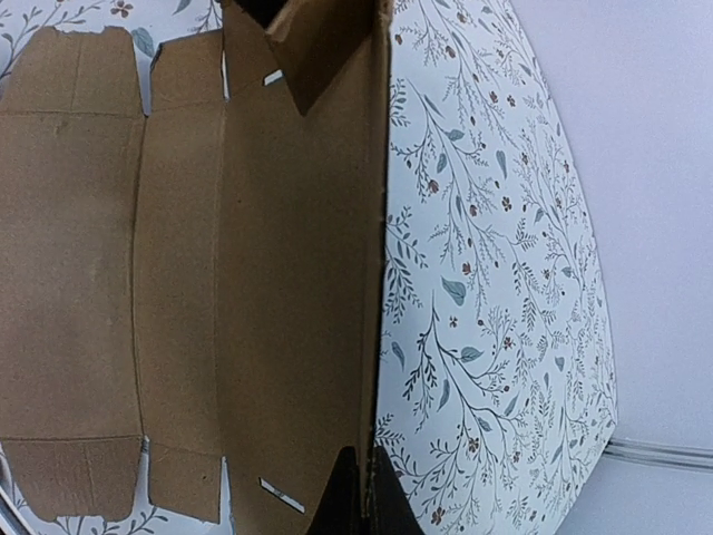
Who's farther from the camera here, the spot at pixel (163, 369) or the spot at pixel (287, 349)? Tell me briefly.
The spot at pixel (163, 369) is deeper.
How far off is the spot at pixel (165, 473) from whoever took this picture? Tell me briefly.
Roughly 6.8 inches from the viewpoint.
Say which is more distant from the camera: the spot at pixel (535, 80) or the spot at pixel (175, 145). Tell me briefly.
The spot at pixel (535, 80).
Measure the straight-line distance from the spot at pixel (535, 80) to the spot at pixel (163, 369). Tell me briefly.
My estimate is 21.7 inches.
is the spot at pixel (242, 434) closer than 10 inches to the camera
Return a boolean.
True
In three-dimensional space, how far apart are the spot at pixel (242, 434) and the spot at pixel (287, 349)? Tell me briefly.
Estimated: 2.8 inches.
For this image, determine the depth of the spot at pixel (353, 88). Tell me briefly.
The camera is 3.9 inches from the spot at pixel (353, 88).
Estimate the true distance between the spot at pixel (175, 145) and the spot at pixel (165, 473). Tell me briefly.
I'd say 7.1 inches.
